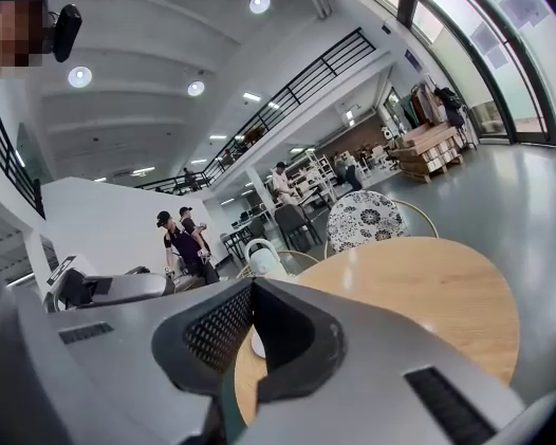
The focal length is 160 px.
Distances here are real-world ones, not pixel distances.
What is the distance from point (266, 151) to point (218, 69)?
9.101 ft

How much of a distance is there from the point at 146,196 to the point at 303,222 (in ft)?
12.897

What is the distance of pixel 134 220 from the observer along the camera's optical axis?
2.777 meters

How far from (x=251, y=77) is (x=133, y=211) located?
4798 millimetres

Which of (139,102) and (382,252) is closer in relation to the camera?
(382,252)

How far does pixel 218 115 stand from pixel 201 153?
1.744m

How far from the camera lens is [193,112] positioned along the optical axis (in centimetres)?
382.0

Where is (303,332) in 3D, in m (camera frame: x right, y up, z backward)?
(0.014, -0.053, -0.071)

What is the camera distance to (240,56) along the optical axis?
2807 mm

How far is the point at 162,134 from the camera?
388.5cm

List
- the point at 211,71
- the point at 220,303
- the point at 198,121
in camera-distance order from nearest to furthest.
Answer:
the point at 220,303 → the point at 211,71 → the point at 198,121

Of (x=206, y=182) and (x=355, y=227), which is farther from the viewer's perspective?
(x=206, y=182)

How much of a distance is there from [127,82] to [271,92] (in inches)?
159.16

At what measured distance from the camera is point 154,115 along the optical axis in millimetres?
3207

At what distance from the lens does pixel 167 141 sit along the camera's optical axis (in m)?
4.212

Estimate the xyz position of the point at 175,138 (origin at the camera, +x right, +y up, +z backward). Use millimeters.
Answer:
(-3455, 2834, -4326)

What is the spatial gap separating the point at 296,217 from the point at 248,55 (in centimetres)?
440.2

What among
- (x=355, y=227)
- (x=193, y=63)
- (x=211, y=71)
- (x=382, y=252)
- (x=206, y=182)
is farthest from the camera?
(x=206, y=182)

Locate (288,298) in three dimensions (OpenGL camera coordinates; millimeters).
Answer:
(6, -42, -86)

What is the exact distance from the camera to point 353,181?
249.3 centimetres

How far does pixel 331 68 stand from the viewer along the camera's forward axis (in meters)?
2.888

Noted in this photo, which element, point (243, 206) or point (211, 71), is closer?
point (211, 71)

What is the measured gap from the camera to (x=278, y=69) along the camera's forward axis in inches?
130.79
